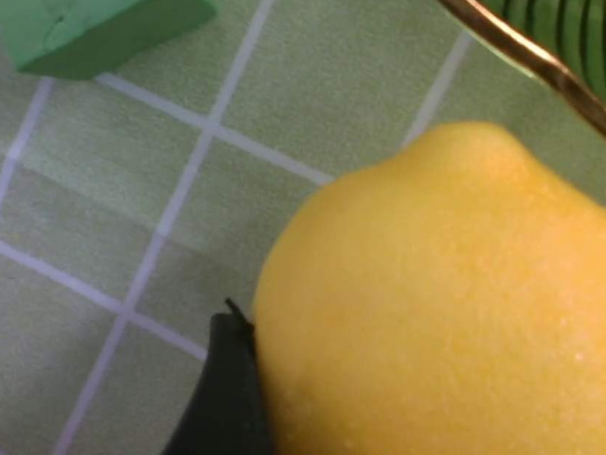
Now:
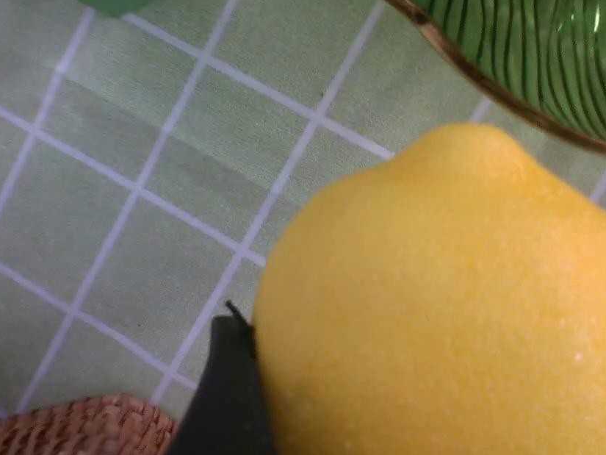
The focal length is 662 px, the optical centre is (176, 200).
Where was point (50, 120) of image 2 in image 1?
[3, 222]
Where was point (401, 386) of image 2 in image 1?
moved
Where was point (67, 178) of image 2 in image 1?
[31, 299]
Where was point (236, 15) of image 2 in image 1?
[251, 66]
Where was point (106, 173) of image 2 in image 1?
[83, 292]
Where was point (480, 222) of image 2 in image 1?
moved
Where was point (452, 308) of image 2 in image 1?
moved
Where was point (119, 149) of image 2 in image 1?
[99, 259]
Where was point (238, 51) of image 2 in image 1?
[257, 118]
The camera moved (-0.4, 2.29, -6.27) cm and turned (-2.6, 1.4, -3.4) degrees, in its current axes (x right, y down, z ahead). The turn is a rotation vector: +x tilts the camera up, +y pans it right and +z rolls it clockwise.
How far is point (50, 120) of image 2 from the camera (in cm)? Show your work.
Same point in image 1: (3, 222)
Lens distortion: small
Corrected for the turn = (3, 222) rotated by (2.6, -1.4, 3.4) degrees = (-14, 181)
Disparity in x = -14 - 50 = -64 px
Pixels from centre = -14 - 176 = -190 px
Depth = (focal length * move right - pixels from centre * move ahead) / disparity = (662 * (-0.4) - (-190) * (-6.27)) / (-64) = (-264.8 - 1191.3) / (-64) = -1456.1 / (-64) = 22.8 cm
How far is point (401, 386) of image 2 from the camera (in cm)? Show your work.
Same point in image 1: it moved, so can't triangulate
Estimated depth ~ 8.9 cm
